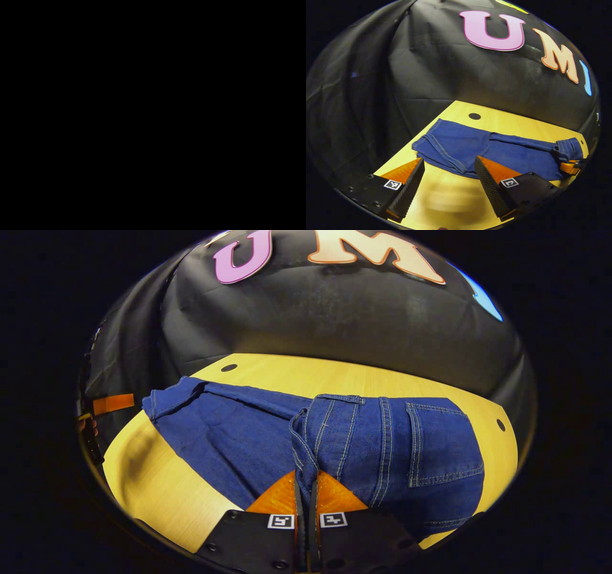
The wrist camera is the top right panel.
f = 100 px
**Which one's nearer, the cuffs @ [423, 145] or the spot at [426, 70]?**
cuffs @ [423, 145]

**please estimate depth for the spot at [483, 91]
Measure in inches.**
18.9

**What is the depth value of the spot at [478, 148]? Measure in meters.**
0.246

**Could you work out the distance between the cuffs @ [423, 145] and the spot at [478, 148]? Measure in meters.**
0.141

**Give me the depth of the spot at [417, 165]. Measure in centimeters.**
10.9

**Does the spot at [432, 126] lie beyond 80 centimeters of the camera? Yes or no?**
No

